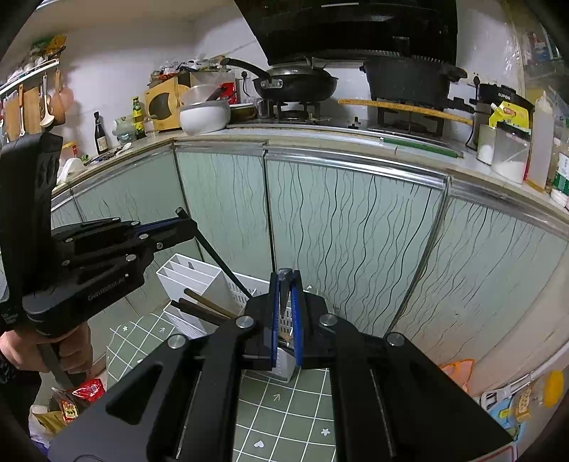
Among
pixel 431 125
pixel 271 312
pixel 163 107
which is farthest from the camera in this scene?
pixel 163 107

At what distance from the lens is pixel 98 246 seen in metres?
0.129

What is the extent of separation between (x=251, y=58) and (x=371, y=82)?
2.582 ft

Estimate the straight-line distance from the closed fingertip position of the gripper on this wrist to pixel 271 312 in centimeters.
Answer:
4.2

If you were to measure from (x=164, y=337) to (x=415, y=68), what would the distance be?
922 mm

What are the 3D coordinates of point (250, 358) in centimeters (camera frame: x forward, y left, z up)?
(6.4, 1.1, -4.4)

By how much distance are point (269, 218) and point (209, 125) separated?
14.61 inches

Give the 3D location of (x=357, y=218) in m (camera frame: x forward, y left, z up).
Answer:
(0.494, -0.178, 0.021)

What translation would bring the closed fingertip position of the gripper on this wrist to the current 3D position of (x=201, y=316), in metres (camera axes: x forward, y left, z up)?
(0.090, 0.091, -0.063)

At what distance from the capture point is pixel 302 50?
76.2 centimetres

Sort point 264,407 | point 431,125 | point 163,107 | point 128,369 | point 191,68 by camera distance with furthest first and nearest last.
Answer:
point 163,107 → point 191,68 → point 431,125 → point 128,369 → point 264,407

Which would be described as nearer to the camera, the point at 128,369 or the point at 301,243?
the point at 128,369

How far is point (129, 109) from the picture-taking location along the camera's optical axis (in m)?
0.904

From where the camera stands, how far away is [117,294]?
91 millimetres

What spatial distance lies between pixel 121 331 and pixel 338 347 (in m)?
0.553

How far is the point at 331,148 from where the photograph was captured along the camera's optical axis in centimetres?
44.7

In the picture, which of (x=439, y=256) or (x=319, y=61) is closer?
(x=439, y=256)

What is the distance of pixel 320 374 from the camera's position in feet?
1.080

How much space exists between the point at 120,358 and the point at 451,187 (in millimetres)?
776

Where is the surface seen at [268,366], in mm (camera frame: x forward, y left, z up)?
(64, 5, -48)

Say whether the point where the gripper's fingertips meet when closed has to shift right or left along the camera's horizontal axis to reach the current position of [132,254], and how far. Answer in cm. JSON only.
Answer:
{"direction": "left", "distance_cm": 9.1}

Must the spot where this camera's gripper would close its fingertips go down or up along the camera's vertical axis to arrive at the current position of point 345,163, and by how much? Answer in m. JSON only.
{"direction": "up", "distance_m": 0.175}

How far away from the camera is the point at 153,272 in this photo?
81.5cm

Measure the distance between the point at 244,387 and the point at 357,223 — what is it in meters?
0.428

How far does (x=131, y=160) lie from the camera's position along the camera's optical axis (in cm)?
61.4

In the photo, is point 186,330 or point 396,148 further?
point 396,148

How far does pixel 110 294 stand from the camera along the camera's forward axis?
8.7 centimetres
